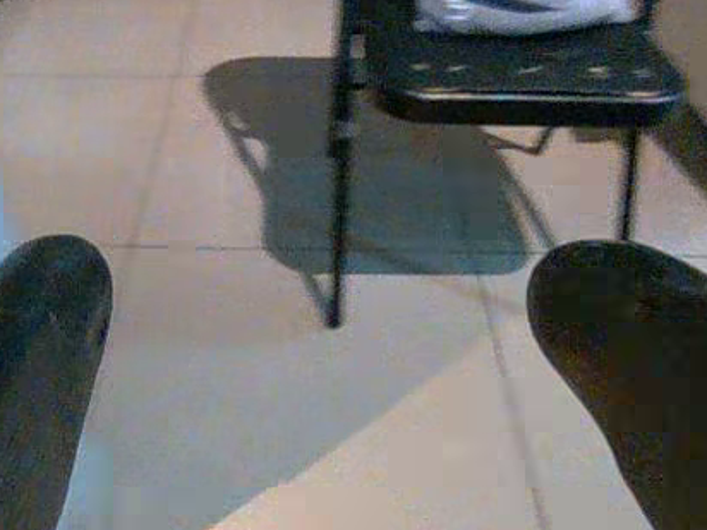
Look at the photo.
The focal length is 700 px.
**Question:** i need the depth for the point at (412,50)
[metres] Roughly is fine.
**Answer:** 0.82m.

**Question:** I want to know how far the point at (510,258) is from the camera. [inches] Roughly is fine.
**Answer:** 43in.

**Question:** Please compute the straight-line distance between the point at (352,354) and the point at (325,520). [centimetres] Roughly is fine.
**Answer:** 23cm.

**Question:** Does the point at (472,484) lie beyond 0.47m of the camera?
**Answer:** Yep.

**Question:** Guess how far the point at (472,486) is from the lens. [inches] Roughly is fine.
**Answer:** 33in.

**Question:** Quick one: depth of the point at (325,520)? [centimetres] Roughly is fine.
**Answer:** 79cm.

